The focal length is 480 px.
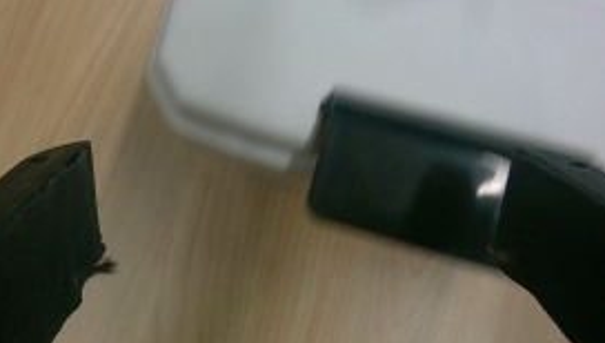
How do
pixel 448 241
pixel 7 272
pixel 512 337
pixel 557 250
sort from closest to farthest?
pixel 7 272, pixel 557 250, pixel 448 241, pixel 512 337

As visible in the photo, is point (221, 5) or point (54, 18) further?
point (54, 18)

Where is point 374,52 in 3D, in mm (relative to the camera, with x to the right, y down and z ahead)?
(19, -32, 132)

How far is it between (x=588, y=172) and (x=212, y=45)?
0.306 feet

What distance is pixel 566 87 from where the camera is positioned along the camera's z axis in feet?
0.434

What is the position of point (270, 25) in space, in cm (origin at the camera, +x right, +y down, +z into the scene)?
(-0.9, -4.1, 13.3)

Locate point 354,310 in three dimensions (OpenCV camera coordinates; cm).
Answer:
(2.7, 7.4, 26.3)

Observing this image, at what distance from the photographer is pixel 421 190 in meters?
0.120

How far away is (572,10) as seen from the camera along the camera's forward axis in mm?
137

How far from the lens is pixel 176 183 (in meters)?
0.273

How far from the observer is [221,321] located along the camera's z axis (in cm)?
26.0

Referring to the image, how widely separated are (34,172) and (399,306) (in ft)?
0.719

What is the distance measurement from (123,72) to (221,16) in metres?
0.175

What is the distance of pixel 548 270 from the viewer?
3.45 inches

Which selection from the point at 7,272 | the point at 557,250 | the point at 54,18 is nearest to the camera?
the point at 7,272

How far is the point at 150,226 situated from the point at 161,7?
13.6 centimetres

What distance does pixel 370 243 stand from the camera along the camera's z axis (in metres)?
0.269

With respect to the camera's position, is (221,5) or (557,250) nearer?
(557,250)

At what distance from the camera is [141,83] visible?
28.4 cm

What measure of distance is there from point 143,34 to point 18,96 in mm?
86

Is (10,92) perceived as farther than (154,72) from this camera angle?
Yes

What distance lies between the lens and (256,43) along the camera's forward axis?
132mm

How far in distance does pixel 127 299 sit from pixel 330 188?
0.618ft
